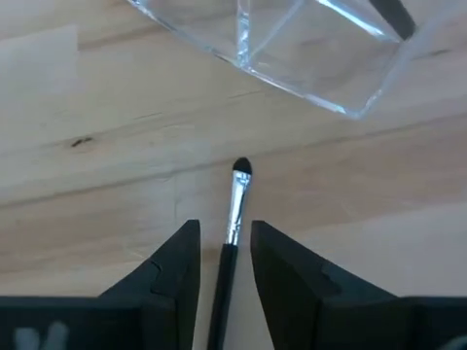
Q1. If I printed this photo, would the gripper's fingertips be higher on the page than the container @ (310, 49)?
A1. No.

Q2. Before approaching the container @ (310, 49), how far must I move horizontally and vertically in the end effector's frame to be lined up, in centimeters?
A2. 4.2 cm to the right / 6.0 cm up.

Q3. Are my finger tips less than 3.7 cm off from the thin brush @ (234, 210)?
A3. Yes.

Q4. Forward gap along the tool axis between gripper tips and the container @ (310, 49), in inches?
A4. 2.3 in.

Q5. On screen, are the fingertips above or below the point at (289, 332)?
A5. Above.

